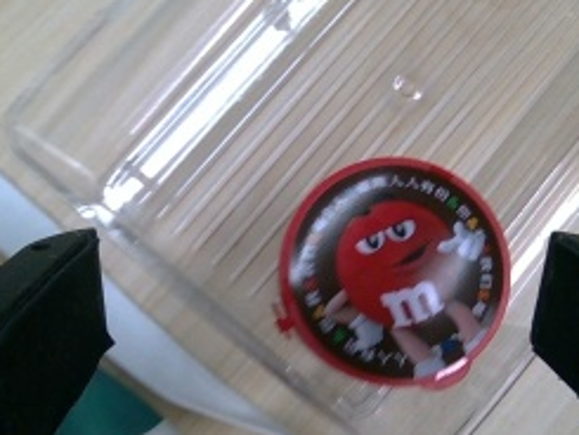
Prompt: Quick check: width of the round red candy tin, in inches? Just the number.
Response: 2.5

